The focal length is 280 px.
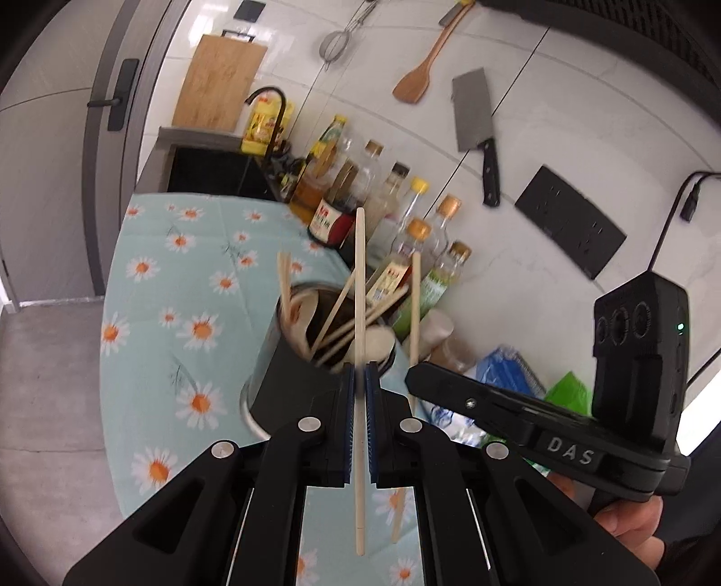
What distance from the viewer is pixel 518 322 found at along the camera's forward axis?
1.289 feet

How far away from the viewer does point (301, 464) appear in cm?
6.4

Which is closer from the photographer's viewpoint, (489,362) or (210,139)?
(489,362)

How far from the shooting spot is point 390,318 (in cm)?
52.0

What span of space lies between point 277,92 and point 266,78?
0.601 ft

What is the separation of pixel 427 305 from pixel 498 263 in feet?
0.46

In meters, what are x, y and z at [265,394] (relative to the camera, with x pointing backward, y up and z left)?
(-0.233, -0.084, 0.088)

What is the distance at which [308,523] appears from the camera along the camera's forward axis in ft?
0.73

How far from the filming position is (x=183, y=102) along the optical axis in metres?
0.62

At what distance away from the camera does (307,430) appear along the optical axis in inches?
2.97

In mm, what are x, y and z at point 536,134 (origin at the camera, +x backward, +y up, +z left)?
(-327, 273, -285)

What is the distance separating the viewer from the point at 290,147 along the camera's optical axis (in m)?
0.95

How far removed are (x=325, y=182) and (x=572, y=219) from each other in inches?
20.76

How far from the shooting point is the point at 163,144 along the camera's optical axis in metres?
0.66

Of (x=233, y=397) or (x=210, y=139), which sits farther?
(x=210, y=139)

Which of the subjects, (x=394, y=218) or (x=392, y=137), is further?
(x=392, y=137)

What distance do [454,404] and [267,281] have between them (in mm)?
403
